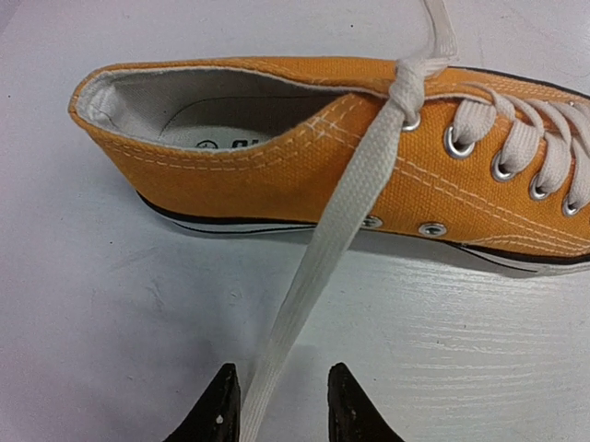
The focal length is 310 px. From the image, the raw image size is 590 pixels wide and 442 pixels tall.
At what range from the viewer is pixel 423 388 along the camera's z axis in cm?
11.2

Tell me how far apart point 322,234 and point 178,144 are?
0.08 meters

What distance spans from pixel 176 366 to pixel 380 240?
0.11 m

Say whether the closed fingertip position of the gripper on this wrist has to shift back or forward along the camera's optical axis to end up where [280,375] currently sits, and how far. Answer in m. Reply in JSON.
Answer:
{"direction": "forward", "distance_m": 0.030}

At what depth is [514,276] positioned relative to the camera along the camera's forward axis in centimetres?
11.3

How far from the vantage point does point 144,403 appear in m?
0.13

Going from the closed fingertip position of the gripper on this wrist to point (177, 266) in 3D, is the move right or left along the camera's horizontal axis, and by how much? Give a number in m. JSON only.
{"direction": "left", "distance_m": 0.052}

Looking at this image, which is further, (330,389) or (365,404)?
(330,389)

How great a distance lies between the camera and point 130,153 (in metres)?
0.08

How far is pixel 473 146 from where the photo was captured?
0.230 feet

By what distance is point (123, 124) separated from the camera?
0.10 m

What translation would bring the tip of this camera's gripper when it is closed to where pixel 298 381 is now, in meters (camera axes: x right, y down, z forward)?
(0.004, 0.020, 0.029)

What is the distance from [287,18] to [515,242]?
0.16 meters

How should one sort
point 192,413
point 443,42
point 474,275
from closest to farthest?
point 192,413 → point 474,275 → point 443,42

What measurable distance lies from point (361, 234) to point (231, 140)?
67mm

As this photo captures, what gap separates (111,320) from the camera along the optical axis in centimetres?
14.3

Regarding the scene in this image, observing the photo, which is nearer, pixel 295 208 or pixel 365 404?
pixel 365 404

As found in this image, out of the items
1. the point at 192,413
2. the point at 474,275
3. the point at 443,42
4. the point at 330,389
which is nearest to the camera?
the point at 192,413

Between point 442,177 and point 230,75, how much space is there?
0.07 m

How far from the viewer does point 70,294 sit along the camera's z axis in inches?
5.95

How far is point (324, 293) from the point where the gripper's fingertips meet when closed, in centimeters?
4.2

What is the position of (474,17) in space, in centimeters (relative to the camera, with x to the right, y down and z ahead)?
(11.3, -12.0, 14.0)

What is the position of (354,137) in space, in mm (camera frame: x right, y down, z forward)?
(16, -18, 71)

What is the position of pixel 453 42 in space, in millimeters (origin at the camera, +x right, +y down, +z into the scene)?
(92, -96, 139)

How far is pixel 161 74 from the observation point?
0.296 ft

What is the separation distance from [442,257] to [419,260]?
1.1 centimetres

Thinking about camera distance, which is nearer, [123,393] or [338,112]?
[338,112]
